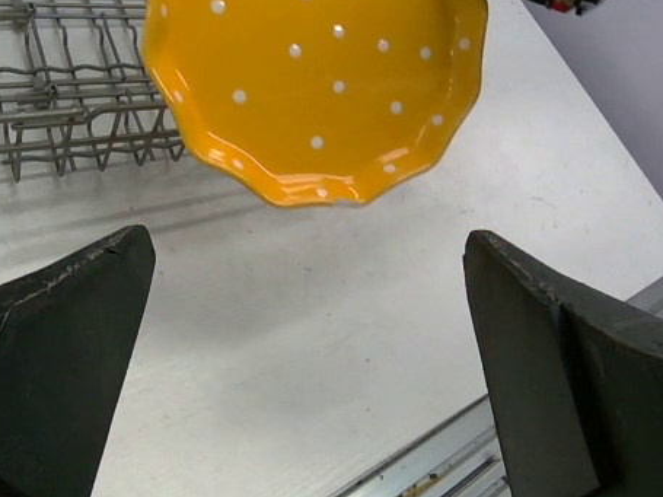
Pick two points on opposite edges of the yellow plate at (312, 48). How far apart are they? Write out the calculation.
Actual size ≈ 19.0 cm
Edges: (147, 11), (485, 30)
Size in pixels = √((485 − 147)² + (30 − 11)²) = 339 px
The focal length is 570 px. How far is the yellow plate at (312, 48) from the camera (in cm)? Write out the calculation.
Depth = focal length × actual size / size in pixels = 570 × 19.0 / 339 = 31.9 cm
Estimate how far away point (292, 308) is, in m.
0.45
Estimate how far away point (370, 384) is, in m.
0.45
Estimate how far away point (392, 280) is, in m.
0.51
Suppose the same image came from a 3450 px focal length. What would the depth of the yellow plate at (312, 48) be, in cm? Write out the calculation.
Depth = focal length × actual size / size in pixels = 3450 × 19.0 / 339 = 193.4 cm
